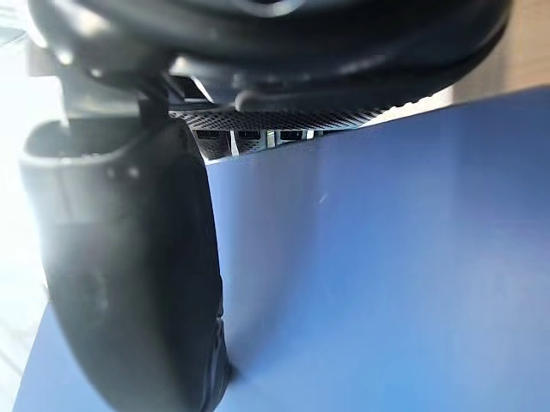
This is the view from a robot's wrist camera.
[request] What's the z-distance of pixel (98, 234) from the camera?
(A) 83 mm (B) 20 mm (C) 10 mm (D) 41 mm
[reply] D
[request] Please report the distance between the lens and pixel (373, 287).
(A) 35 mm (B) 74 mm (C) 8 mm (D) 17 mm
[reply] B
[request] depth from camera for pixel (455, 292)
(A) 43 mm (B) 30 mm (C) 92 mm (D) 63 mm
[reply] D
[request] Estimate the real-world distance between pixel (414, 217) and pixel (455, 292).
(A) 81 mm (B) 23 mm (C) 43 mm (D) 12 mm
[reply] B
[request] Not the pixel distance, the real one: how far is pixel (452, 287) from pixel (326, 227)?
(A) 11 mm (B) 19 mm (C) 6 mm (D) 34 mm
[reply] D
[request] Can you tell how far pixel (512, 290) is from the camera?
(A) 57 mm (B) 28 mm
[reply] A
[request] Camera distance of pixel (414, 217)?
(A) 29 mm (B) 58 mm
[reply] B
